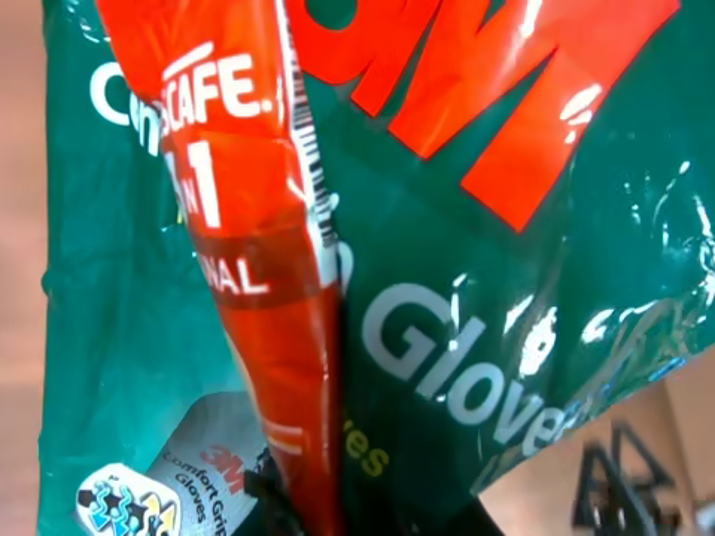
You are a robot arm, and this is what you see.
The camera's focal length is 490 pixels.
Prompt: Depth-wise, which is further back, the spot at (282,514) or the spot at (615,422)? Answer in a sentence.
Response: Out of the spot at (282,514) and the spot at (615,422), the one further from the camera is the spot at (615,422).

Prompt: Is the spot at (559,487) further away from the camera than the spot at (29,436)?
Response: yes

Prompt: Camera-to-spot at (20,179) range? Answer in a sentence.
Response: Along the camera's viewing axis, the spot at (20,179) is 16.3 in out.

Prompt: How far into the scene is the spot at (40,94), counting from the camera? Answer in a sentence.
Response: As far as I can tell, the spot at (40,94) is 17.4 in from the camera.

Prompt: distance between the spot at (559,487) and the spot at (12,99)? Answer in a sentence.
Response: Going straight from the spot at (559,487) to the spot at (12,99) covers 30.6 in.

